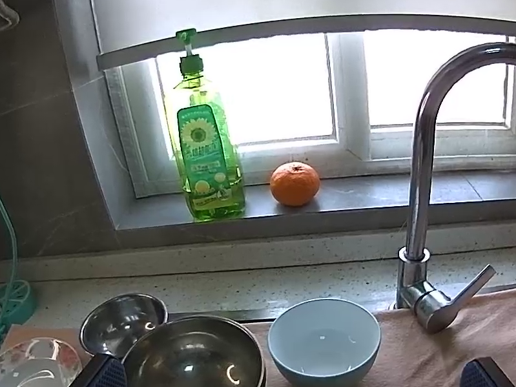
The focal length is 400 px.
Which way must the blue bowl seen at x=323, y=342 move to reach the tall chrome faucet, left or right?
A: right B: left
A
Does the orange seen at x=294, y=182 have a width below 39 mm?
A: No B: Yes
A
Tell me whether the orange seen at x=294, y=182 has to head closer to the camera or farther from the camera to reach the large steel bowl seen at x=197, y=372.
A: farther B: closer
B
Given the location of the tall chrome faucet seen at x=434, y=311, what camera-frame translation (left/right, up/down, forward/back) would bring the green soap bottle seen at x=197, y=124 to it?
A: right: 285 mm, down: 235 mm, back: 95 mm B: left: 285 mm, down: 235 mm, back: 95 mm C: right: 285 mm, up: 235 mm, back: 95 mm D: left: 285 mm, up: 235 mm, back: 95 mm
A
